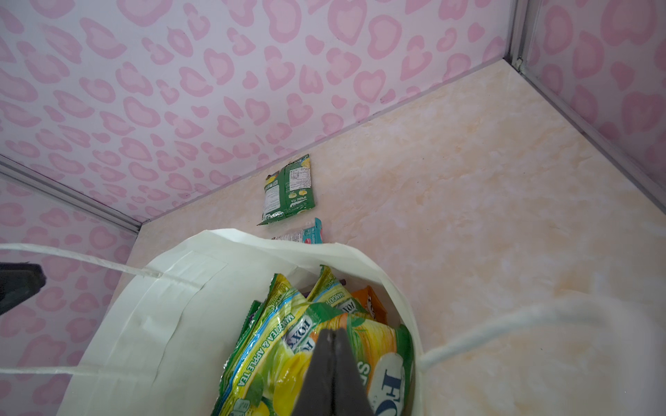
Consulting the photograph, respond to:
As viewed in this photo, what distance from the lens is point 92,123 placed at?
1.798 feet

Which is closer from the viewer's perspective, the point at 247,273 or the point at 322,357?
the point at 322,357

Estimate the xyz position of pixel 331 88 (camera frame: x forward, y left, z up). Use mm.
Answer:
(530, -1, 256)

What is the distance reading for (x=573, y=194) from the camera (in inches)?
12.20

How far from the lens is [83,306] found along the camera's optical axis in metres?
0.665

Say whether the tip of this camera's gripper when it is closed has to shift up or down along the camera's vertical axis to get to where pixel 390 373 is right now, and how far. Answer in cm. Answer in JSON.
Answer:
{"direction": "down", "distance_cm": 7.2}

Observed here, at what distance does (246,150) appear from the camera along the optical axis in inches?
25.23

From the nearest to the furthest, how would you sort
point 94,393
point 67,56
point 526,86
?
point 94,393
point 526,86
point 67,56

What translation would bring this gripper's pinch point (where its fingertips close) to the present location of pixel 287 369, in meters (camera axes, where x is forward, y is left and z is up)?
(0.088, 0.033, -0.068)

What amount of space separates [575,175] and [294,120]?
53.0 cm

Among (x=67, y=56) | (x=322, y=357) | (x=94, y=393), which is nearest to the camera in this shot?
(x=322, y=357)

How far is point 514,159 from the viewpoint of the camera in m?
0.366

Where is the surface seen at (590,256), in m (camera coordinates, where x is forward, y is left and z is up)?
(0.274, -0.307, -0.053)

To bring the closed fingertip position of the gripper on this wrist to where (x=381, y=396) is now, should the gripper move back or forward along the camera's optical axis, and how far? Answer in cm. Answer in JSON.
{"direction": "forward", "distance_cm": 8.4}

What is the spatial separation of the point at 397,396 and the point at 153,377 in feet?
0.672

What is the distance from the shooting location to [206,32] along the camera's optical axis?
43.3 cm

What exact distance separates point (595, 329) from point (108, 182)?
105.6 centimetres

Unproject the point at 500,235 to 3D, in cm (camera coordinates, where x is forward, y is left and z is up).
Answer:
(32.4, -23.6, -3.5)

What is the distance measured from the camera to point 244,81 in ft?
1.654

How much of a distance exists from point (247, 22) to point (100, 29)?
0.864 ft

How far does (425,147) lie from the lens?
0.450 meters

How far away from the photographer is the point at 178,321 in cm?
21.4

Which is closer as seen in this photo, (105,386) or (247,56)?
(105,386)

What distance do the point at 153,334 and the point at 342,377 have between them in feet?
0.694

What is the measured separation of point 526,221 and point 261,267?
351 mm

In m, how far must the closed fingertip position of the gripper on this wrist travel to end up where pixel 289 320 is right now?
0.111

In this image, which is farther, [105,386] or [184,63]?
[184,63]
